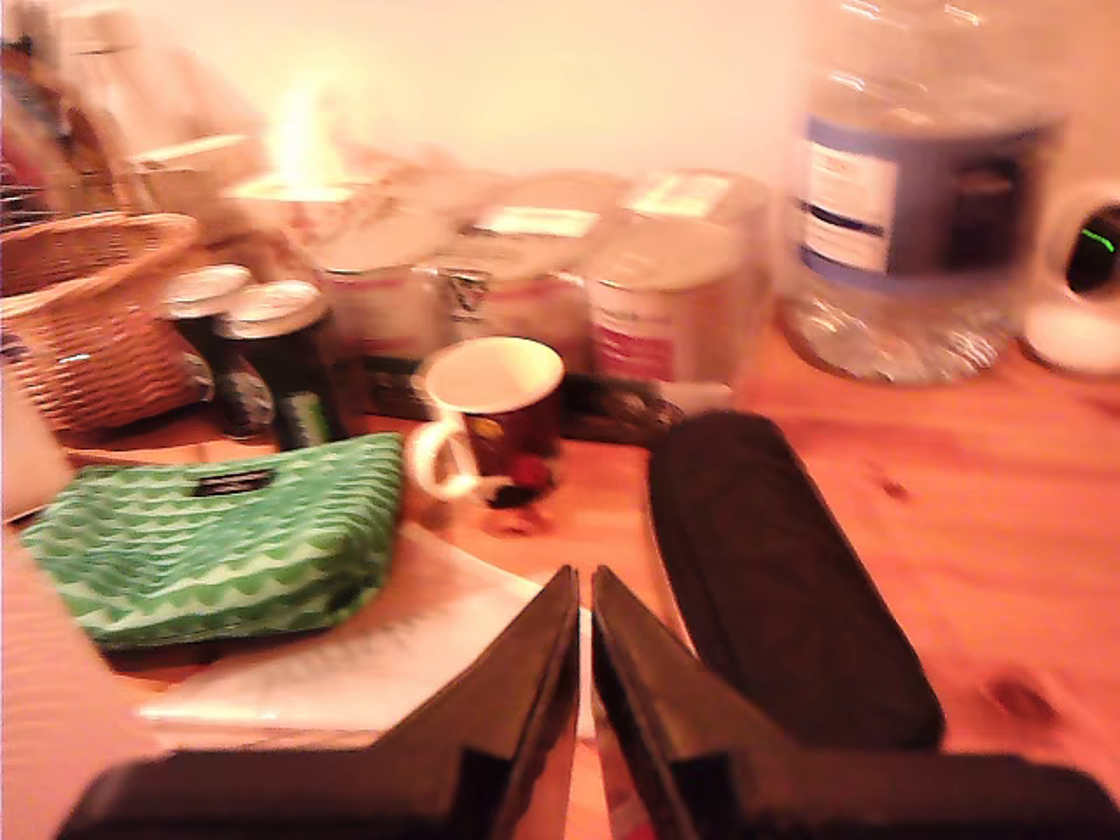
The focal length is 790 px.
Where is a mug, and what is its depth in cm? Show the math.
Position in the image: (492, 389)
Edges: (479, 498), (492, 339)
Size in the image = √((492 − 479)² + (498 − 339)²) = 160 px
Real size ≈ 10.1 cm
Depth = focal length × real size / size in the image = 790 × 10.1 / 160 = 49.9 cm
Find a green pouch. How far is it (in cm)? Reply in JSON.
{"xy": [273, 543], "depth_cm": 40.4}
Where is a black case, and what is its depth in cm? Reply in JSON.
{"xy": [783, 611], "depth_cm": 34.7}
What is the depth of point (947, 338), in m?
0.527
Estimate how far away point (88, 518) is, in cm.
47.7
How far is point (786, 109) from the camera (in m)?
0.570
